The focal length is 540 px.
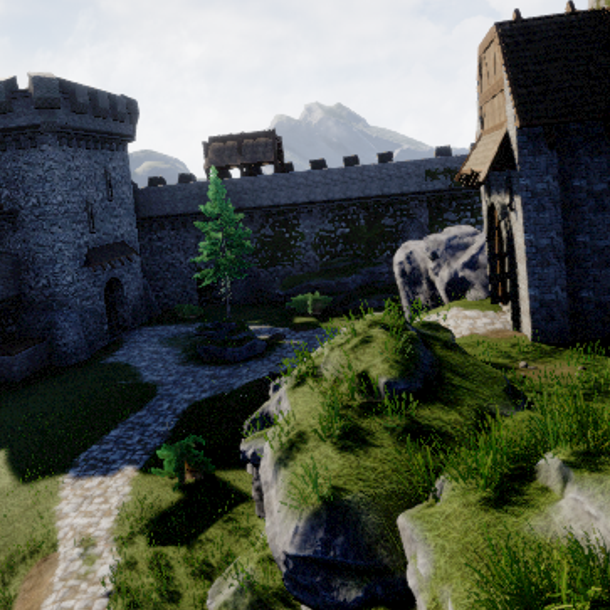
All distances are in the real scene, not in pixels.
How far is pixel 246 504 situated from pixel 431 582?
417 inches

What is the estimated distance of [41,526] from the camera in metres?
17.4

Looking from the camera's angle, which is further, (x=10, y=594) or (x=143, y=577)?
(x=10, y=594)

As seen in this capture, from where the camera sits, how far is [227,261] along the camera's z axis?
1489 inches

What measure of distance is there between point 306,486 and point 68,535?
35.1 ft

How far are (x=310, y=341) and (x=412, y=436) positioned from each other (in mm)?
22222

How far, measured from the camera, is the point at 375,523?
319 inches

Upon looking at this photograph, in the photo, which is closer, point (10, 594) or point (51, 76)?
point (10, 594)

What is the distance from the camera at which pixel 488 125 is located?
17734 millimetres

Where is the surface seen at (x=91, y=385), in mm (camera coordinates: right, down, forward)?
(-10643, 3740, 28114)

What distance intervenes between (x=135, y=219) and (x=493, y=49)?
32315mm

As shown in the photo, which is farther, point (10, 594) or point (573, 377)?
point (10, 594)

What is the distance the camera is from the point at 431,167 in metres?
41.0

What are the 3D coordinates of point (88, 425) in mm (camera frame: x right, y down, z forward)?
(-8858, 4689, 23337)

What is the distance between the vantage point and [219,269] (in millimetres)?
37173

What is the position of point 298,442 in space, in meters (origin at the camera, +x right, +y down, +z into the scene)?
(-0.12, 2.39, 10.39)

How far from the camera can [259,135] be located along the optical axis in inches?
1755

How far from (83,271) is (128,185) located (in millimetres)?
9067

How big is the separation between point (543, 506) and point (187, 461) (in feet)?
43.7

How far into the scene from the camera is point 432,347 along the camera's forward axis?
1256cm

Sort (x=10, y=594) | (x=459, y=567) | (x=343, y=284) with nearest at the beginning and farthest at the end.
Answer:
(x=459, y=567), (x=10, y=594), (x=343, y=284)

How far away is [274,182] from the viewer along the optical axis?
43178mm

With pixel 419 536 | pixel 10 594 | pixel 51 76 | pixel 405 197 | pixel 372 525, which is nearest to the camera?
pixel 419 536
